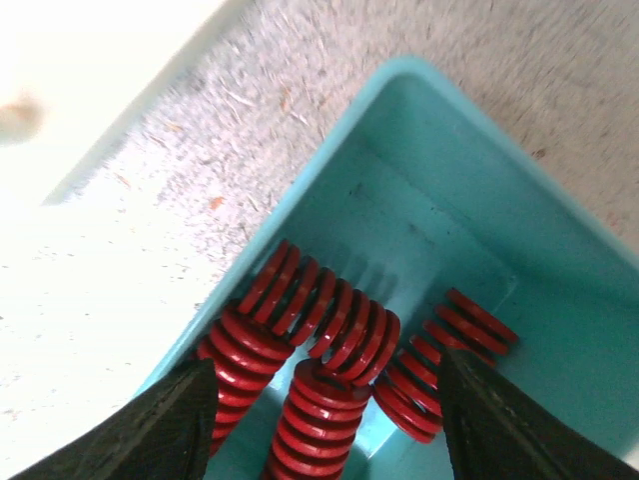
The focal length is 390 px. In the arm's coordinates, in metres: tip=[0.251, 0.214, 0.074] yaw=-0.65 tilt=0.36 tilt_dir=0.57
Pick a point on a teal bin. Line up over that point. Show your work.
Teal bin: at (417, 200)
Spot straight below the gripper: (309, 329)
Error right in the image: about 0.046 m
Error up in the image: about 0.040 m
Image right, in the arm's axes = (cos(yaw), sin(yaw)) = (cos(-0.65), sin(-0.65)) = (0.796, -0.605)
Image up, in the arm's axes = (-sin(yaw), cos(yaw)) = (0.605, 0.796)
Move = error right * image right + error up * image up = 0.046 * (0.796, -0.605) + 0.040 * (0.605, 0.796) = (0.061, 0.004) m
Target = tip + move = (0.251, 0.214) + (0.061, 0.004) = (0.312, 0.218) m
Distance to move = sqrt(0.061^2 + 0.004^2) = 0.061 m
Already lined up (within 0.02 m)? 0.061 >= 0.02, so no
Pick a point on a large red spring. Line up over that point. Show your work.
Large red spring: at (322, 409)
Spot straight below the gripper: (309, 329)
Error right in the image: about 0.004 m
Error up in the image: about -0.028 m
Image right, in the arm's axes = (cos(yaw), sin(yaw)) = (cos(-0.65), sin(-0.65)) = (0.796, -0.605)
Image up, in the arm's axes = (-sin(yaw), cos(yaw)) = (0.605, 0.796)
Move = error right * image right + error up * image up = 0.004 * (0.796, -0.605) + (-0.028) * (0.605, 0.796) = (-0.014, -0.025) m
Target = tip + move = (0.251, 0.214) + (-0.014, -0.025) = (0.237, 0.189) m
Distance to move = sqrt((-0.014)^2 + (-0.025)^2) = 0.029 m
Already lined up (within 0.02 m)? 0.029 >= 0.02, so no
